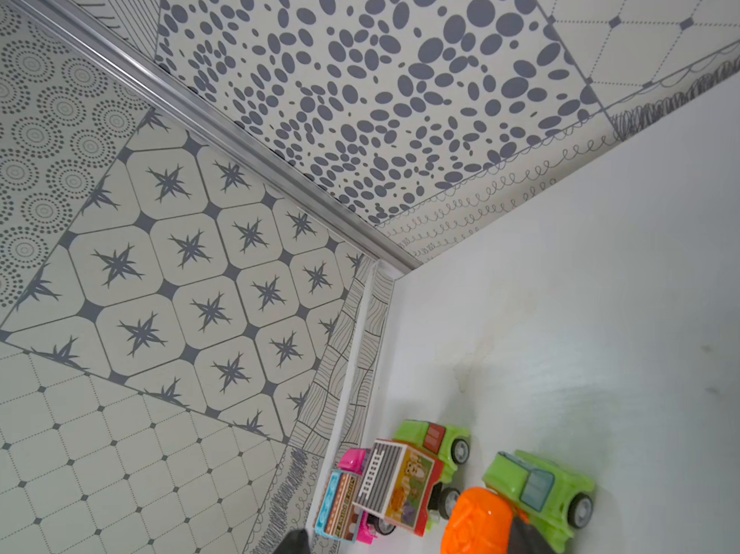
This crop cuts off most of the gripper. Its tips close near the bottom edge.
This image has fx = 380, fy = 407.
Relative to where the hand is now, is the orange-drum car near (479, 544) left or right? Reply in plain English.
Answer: I'm going with right.
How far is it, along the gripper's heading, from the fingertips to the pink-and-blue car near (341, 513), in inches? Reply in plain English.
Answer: It's 2.6 inches.
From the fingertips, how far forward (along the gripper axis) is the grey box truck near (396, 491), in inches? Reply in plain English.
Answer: Roughly 2.0 inches ahead of the tips.
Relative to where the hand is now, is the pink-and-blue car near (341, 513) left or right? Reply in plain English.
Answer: Hmm, left.
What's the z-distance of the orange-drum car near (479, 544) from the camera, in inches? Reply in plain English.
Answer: Looks like 4.7 inches.
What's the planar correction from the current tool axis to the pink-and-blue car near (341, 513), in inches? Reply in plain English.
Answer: It's 1.3 inches left and 2.8 inches down in the gripper's frame.
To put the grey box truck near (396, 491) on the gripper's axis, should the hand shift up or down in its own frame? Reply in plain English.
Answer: To aim directly at the grey box truck near (396, 491), the end effector must shift, in its own frame, down.
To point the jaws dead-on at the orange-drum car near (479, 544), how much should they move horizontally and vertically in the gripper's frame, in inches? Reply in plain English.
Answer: Aligning the claw with the orange-drum car near (479, 544) in the end effector's frame takes 0.9 inches right and 0.9 inches down.
